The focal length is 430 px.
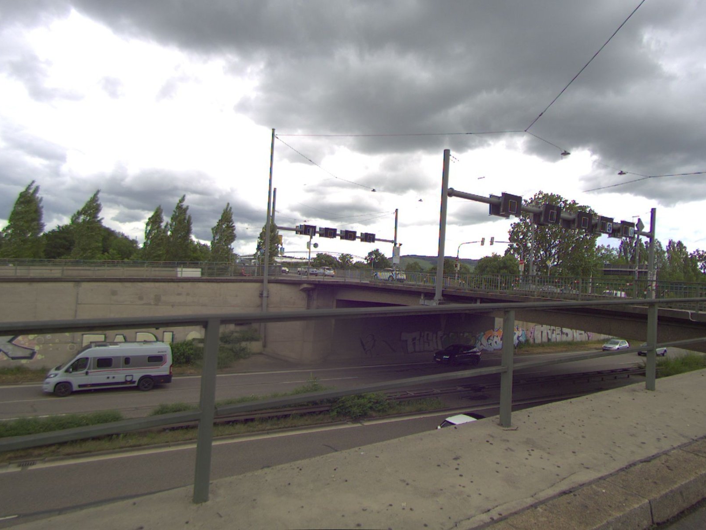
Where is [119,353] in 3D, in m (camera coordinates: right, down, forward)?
(-13.10, 4.78, 23.92)

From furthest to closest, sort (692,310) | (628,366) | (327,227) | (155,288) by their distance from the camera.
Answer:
1. (327,227)
2. (628,366)
3. (155,288)
4. (692,310)

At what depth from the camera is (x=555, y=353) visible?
47552mm

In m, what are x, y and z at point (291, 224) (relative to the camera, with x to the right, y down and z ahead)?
(-7.93, -4.95, 55.22)

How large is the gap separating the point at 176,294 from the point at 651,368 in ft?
131

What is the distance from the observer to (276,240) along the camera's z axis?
2127 inches

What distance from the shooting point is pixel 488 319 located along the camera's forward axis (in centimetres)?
4984

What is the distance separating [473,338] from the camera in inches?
1906

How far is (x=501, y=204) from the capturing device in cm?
2757

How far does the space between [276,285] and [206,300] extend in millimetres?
5851

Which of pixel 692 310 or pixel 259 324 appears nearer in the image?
pixel 692 310

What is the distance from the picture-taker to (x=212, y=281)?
108 ft

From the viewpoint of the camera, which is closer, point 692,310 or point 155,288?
point 692,310

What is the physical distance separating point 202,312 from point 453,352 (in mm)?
21797

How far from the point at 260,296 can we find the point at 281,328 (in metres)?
3.23

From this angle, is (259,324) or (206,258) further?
(206,258)

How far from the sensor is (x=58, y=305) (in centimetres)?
2780

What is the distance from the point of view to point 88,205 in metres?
37.8

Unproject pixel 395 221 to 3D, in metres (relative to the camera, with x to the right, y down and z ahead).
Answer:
(6.16, -6.17, 64.49)

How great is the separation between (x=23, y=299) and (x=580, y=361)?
4652cm

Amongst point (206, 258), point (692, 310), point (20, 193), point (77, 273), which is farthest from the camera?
point (206, 258)

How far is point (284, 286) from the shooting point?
3621 cm

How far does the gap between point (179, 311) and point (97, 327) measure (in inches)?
211
